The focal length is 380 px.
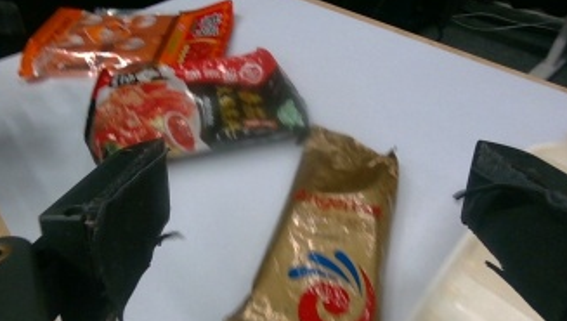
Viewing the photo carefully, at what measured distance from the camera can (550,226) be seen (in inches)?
2.74

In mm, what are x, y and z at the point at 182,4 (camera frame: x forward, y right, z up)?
(611, -167, 259)

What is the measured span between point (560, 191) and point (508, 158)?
14mm

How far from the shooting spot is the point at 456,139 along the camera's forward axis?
1.209 feet

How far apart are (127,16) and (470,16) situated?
189.9 cm

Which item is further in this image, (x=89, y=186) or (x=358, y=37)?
(x=358, y=37)

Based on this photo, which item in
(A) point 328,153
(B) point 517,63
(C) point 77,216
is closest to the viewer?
(C) point 77,216

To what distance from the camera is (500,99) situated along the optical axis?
41.2cm

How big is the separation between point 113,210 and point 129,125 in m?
0.304

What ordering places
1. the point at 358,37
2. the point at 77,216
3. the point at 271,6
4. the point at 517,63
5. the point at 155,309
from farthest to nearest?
the point at 517,63 > the point at 271,6 > the point at 358,37 > the point at 155,309 > the point at 77,216

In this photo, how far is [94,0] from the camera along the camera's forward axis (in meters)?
1.135

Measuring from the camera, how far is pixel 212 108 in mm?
372

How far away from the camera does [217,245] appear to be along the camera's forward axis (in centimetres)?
29.2

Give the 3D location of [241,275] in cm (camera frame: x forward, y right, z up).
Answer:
(27.5, -3.0, -8.2)

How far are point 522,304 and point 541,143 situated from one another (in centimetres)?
18.5

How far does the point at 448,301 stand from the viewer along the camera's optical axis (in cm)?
25.4

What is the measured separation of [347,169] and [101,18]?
438mm

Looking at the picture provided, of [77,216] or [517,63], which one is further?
[517,63]

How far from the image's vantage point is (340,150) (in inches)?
13.11

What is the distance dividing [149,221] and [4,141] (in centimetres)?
39.7

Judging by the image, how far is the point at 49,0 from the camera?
40.99 inches

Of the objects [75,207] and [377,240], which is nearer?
[75,207]

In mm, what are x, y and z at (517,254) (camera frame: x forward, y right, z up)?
(78, 48, -19)
